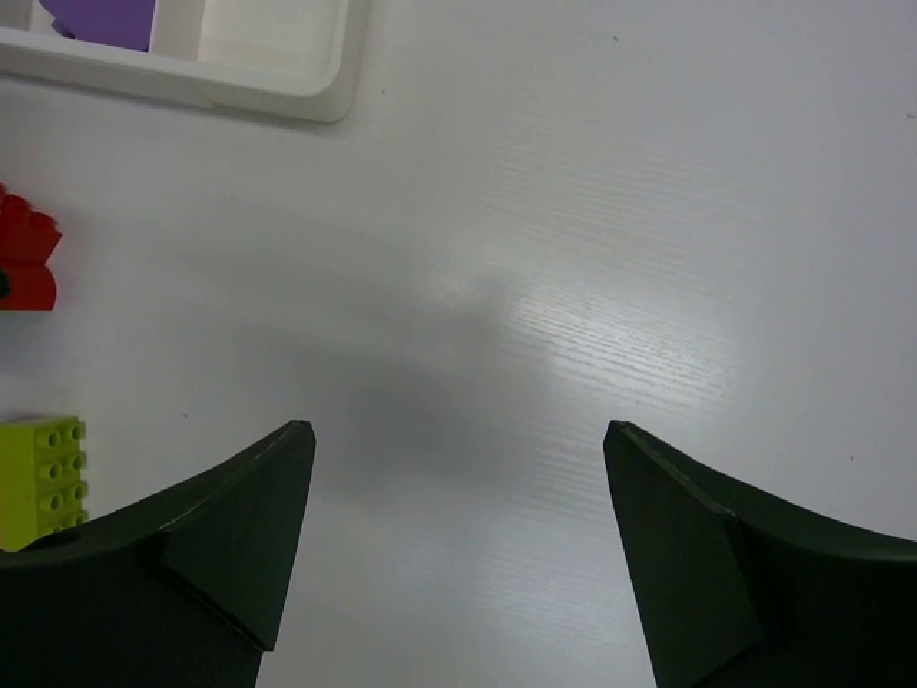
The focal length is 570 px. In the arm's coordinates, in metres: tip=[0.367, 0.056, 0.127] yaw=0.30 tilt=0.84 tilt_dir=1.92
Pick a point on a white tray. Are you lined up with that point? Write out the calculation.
White tray: pixel (265, 56)
Going straight down, the gripper lands at: (474, 388)
Gap right in the picture ≈ -0.103 m
Gap up in the picture ≈ 0.167 m
Picture right, in the arm's axes = (cos(yaw), sin(yaw)) = (cos(0.30), sin(0.30)) = (0.955, 0.296)
Picture up, in the arm's axes = (-sin(yaw), cos(yaw)) = (-0.296, 0.955)
Move = gap right × picture right + gap up × picture up = -0.103 × (0.955, 0.296) + 0.167 × (-0.296, 0.955) = (-0.148, 0.129) m
New position = tip + move = (0.367, 0.056) + (-0.148, 0.129) = (0.219, 0.185) m
Distance to move = √((-0.148)² + 0.129²) = 0.196 m
Lined up (within 0.02 m)? 0.196 ≥ 0.02, so no
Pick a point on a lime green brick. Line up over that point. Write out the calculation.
Lime green brick: pixel (43, 459)
Going straight down, the gripper lands at: (474, 388)
Gap right in the picture ≈ -0.210 m
Gap up in the picture ≈ -0.033 m
Picture right, in the arm's axes = (cos(yaw), sin(yaw)) = (cos(0.30), sin(0.30)) = (0.955, 0.296)
Picture up, in the arm's axes = (-sin(yaw), cos(yaw)) = (-0.296, 0.955)
Move = gap right × picture right + gap up × picture up = -0.210 × (0.955, 0.296) + (-0.033) × (-0.296, 0.955) = (-0.191, -0.094) m
New position = tip + move = (0.367, 0.056) + (-0.191, -0.094) = (0.176, -0.038) m
Distance to move = √((-0.191)² + (-0.094)²) = 0.213 m
Lined up already (within 0.02 m)? 0.213 ≥ 0.02, so no
